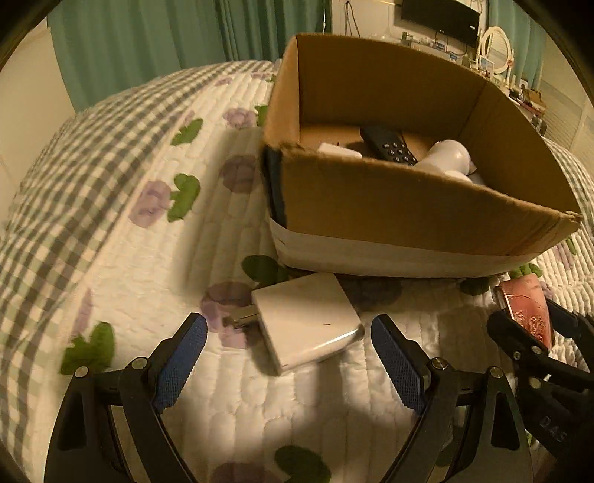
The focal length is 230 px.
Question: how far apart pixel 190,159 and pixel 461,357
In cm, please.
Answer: approx. 28.0 cm

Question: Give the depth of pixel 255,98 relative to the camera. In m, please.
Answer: approx. 0.251 m

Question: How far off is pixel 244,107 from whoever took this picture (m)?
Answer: approx. 0.238 m

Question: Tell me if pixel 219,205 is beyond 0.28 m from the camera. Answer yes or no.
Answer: no

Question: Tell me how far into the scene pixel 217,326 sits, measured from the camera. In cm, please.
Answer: approx. 12.7 cm

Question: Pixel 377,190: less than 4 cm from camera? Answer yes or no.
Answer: no

